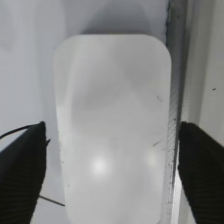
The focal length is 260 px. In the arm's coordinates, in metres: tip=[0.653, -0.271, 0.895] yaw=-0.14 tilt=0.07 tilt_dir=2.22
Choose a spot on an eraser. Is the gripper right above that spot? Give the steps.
Eraser: at (113, 144)
Going straight down, the gripper lands at: (112, 115)
Error right in the picture ≈ 0.000 m
Error up in the picture ≈ -0.019 m
Picture right, in the arm's axes = (cos(yaw), sin(yaw)) = (cos(-0.14), sin(-0.14)) = (0.990, -0.140)
Picture up, in the arm's axes = (-sin(yaw), cos(yaw)) = (0.140, 0.990)
Move = error right * picture right + error up * picture up = 0.000 * (0.990, -0.140) + (-0.019) * (0.140, 0.990) = (-0.003, -0.019) m
New position = tip + move = (0.653, -0.271) + (-0.003, -0.019) = (0.650, -0.290) m
Length of the move = sqrt((-0.003)^2 + (-0.019)^2) = 0.019 m
Lined up (within 0.02 m)? 0.019 < 0.02, so yes
